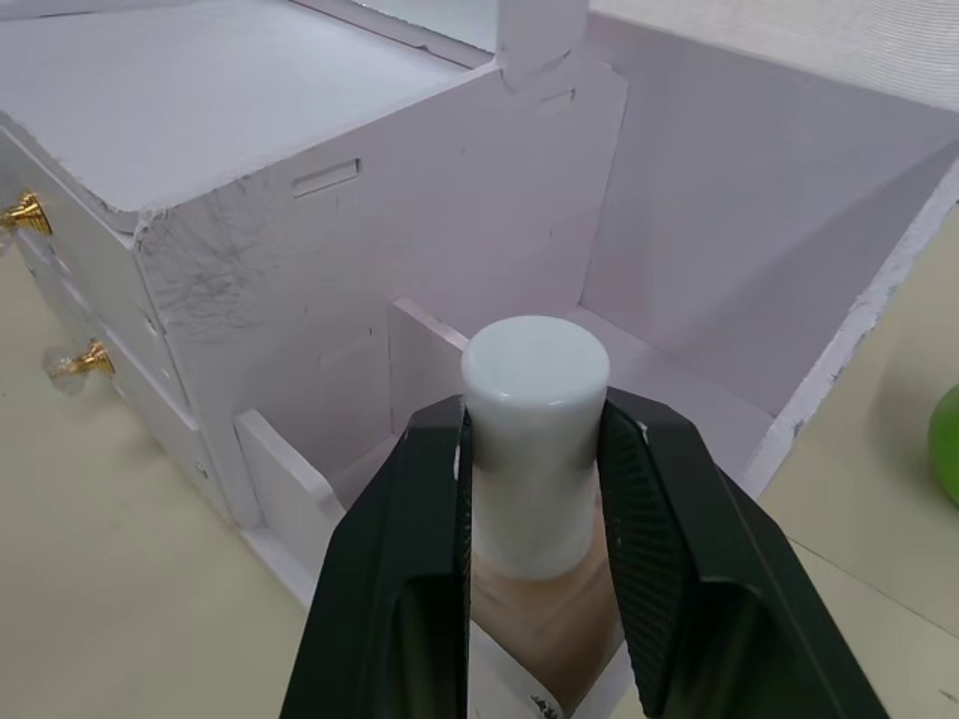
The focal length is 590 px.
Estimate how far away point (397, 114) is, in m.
0.149
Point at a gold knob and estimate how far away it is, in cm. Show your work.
Location: (24, 216)
Opposite edges: (25, 228), (28, 192)
Span in pixels = √((28 − 25)² + (228 − 192)²) = 36 px
Real span ≈ 1.0 cm
Depth = focal length × real span / span in pixels = 590 × 1.0 / 36 = 16.4 cm
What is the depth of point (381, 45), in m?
0.201
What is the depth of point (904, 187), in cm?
17.3
